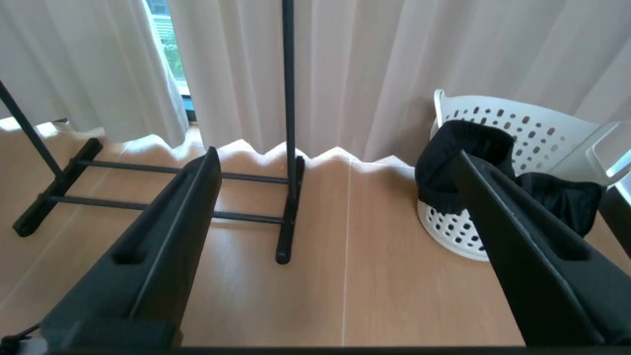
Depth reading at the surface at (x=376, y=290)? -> approximately 834 millimetres
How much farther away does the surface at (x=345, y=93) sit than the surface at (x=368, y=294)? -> approximately 205 millimetres
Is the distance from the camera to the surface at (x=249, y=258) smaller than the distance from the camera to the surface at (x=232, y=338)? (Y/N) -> N
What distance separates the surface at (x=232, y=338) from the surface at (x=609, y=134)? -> approximately 1022 millimetres
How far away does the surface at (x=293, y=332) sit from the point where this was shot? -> approximately 751 millimetres
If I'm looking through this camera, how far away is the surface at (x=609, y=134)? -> approximately 774 millimetres
